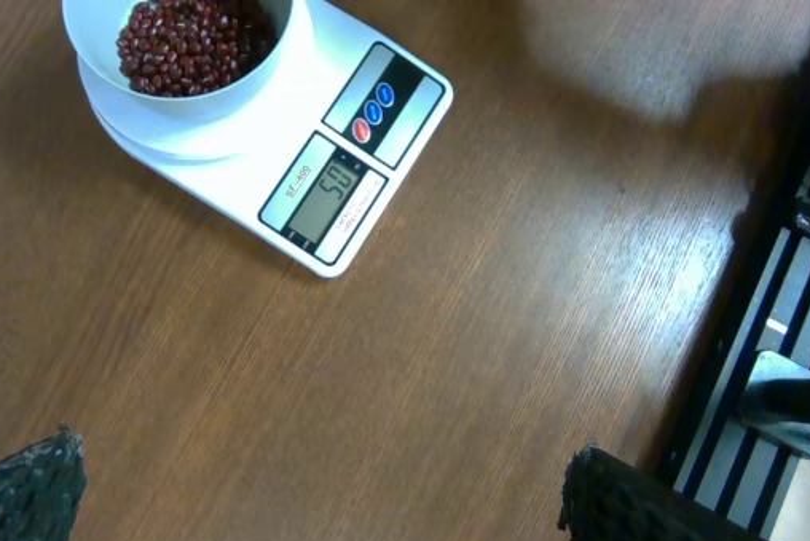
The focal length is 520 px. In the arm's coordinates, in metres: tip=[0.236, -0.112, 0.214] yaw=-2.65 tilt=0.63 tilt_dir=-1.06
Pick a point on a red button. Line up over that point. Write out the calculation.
Red button: pixel (361, 128)
Where the gripper would land: (336, 407)
Offset right in the picture ≈ 0.015 m
Offset up in the picture ≈ 0.172 m
Picture right, in the arm's axes = (cos(yaw), sin(yaw)) = (cos(-2.65), sin(-2.65)) = (-0.882, -0.472)
Picture up, in the arm's axes = (-sin(yaw), cos(yaw)) = (0.472, -0.882)
Move = offset right × picture right + offset up × picture up = 0.015 × (-0.882, -0.472) + 0.172 × (0.472, -0.882) = (0.068, -0.159) m
Target = tip + move = (0.236, -0.112) + (0.068, -0.159) = (0.304, -0.271) m
Length of the move = √(0.068² + (-0.159)²) = 0.173 m
Lined up to begin with (within 0.02 m)? 0.173 ≥ 0.02, so no
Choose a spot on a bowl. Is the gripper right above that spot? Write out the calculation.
Bowl: pixel (102, 26)
Where the gripper would land: (336, 407)
Offset right in the picture ≈ -0.132 m
Offset up in the picture ≈ 0.211 m
Picture right, in the arm's axes = (cos(yaw), sin(yaw)) = (cos(-2.65), sin(-2.65)) = (-0.882, -0.472)
Picture up, in the arm's axes = (-sin(yaw), cos(yaw)) = (0.472, -0.882)
Move = offset right × picture right + offset up × picture up = -0.132 × (-0.882, -0.472) + 0.211 × (0.472, -0.882) = (0.216, -0.124) m
Target = tip + move = (0.236, -0.112) + (0.216, -0.124) = (0.452, -0.236) m
Length of the move = √(0.216² + (-0.124)²) = 0.249 m
Lined up (within 0.02 m)? 0.249 ≥ 0.02, so no
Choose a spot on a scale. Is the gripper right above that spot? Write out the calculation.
Scale: pixel (297, 165)
Where the gripper would land: (336, 407)
Offset right in the picture ≈ -0.025 m
Offset up in the picture ≈ 0.146 m
Picture right, in the arm's axes = (cos(yaw), sin(yaw)) = (cos(-2.65), sin(-2.65)) = (-0.882, -0.472)
Picture up, in the arm's axes = (-sin(yaw), cos(yaw)) = (0.472, -0.882)
Move = offset right × picture right + offset up × picture up = -0.025 × (-0.882, -0.472) + 0.146 × (0.472, -0.882) = (0.091, -0.117) m
Target = tip + move = (0.236, -0.112) + (0.091, -0.117) = (0.327, -0.229) m
Length of the move = √(0.091² + (-0.117)²) = 0.148 m
Lined up (within 0.02 m)? 0.148 ≥ 0.02, so no
